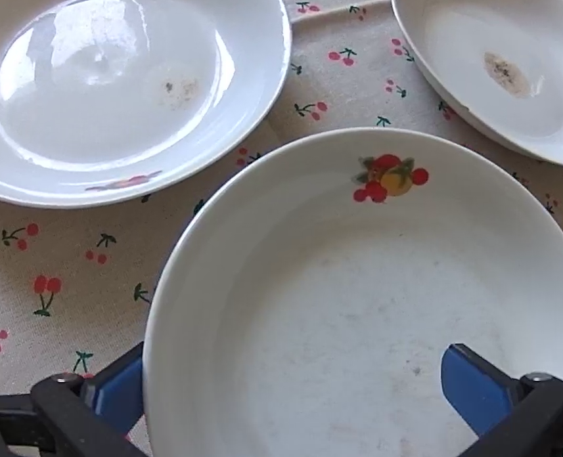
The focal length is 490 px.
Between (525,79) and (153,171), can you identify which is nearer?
(153,171)

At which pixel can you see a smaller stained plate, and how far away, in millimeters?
(507, 62), 291 millimeters

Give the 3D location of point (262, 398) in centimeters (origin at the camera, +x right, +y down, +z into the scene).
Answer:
(-0.7, 5.5, 15.2)

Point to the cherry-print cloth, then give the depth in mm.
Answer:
(34, 266), 190 mm

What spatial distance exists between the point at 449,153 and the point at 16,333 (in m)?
0.186

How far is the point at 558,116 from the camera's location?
281 mm

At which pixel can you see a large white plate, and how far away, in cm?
[376, 318], 17.0 cm

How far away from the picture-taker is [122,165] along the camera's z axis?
208 mm

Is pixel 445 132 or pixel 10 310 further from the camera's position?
pixel 445 132

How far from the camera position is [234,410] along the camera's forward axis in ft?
0.485

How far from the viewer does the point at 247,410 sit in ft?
0.491

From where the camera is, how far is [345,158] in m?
0.169

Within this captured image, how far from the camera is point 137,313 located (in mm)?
192

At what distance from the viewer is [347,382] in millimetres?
161

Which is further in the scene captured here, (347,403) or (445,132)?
(445,132)

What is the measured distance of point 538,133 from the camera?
0.270m

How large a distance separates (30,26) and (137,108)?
91 millimetres

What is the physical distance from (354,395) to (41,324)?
0.127 meters

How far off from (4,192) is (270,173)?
4.03 inches

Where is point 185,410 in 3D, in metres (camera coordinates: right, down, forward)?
(-0.029, 0.053, 0.135)
